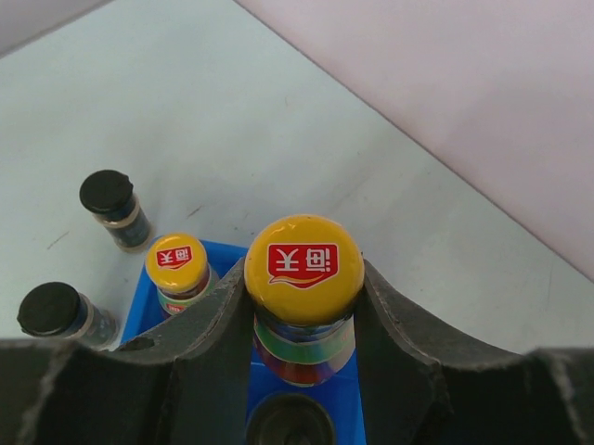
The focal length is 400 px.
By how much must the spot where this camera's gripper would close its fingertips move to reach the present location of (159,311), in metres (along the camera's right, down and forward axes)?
(-0.118, 0.057, 0.187)

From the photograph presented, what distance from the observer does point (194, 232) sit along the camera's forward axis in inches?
17.32

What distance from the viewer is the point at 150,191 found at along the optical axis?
453 millimetres

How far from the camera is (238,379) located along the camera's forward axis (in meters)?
0.094

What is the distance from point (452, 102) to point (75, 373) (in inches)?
19.13

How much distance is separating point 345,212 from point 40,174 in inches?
13.50

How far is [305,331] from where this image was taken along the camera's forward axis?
11.0cm

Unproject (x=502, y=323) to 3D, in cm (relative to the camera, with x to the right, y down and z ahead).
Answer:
(23.0, 11.3, 43.8)

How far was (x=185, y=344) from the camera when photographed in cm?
7.3

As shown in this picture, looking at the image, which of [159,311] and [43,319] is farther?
[159,311]

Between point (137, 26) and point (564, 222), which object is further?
point (137, 26)

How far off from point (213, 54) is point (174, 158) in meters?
0.171

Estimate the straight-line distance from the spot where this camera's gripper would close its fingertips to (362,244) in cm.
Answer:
31.5

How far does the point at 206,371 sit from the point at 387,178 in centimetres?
45.6

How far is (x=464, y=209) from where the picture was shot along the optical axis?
0.491 meters

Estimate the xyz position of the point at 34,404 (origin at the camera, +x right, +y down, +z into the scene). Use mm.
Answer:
(-21, 14, 32)

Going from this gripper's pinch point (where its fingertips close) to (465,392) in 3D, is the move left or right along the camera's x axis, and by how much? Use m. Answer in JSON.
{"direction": "right", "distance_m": 0.017}

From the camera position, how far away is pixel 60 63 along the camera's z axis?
509 mm

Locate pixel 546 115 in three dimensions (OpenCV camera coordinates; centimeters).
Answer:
(24.7, -10.6, 38.6)

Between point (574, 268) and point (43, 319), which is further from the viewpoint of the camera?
point (574, 268)

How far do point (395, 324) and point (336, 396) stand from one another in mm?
288

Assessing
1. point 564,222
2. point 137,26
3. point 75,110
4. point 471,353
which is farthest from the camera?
point 137,26

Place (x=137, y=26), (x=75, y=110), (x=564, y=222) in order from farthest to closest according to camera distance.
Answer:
(x=137, y=26) > (x=75, y=110) > (x=564, y=222)

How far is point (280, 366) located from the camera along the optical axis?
14.2 cm

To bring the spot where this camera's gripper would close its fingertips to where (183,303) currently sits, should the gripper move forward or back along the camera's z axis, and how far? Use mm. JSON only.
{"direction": "forward", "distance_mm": 102}

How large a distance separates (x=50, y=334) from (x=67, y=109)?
0.306 m

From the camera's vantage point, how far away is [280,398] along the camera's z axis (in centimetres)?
27.8
